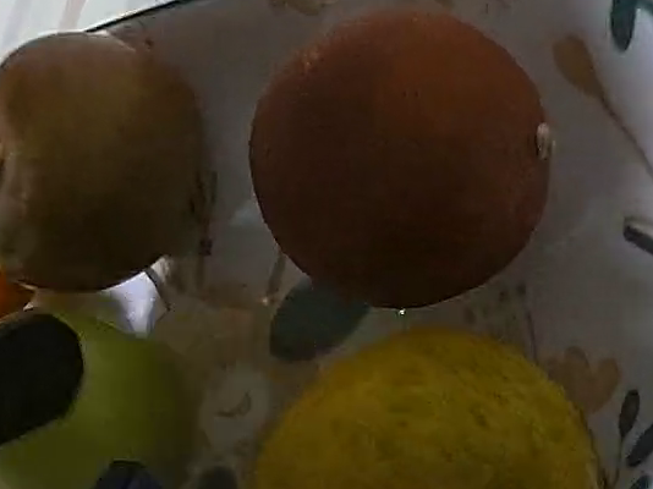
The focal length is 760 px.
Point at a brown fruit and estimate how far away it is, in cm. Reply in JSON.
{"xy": [399, 144], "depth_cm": 11.9}
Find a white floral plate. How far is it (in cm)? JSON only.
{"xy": [643, 294], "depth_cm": 14.1}
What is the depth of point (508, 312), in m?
0.16
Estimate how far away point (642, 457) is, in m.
0.14
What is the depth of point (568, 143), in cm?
15.1
